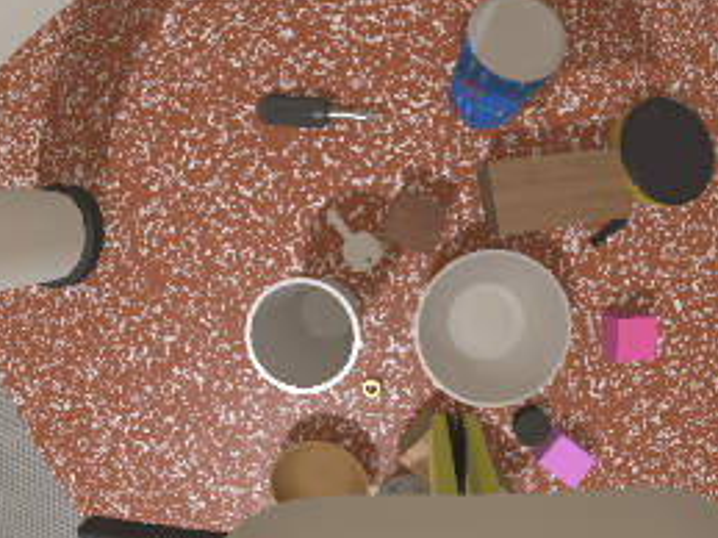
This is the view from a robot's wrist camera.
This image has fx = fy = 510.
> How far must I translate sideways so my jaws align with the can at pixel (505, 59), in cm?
right by 3.6
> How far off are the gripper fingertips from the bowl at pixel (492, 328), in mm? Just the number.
264
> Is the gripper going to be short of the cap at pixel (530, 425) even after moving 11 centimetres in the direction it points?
Yes.
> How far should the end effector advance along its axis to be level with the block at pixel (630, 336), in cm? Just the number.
23.1
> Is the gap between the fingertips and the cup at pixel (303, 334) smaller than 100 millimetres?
No.
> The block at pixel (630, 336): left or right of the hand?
right
